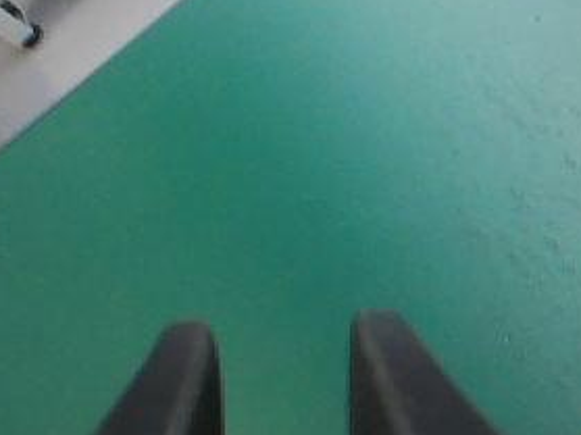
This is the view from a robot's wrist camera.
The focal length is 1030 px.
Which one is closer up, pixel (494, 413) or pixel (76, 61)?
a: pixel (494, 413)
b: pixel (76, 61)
a: pixel (494, 413)
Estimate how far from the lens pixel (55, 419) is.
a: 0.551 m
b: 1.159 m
a: 0.551 m
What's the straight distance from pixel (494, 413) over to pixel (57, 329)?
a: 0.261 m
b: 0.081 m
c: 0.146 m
a: 0.261 m
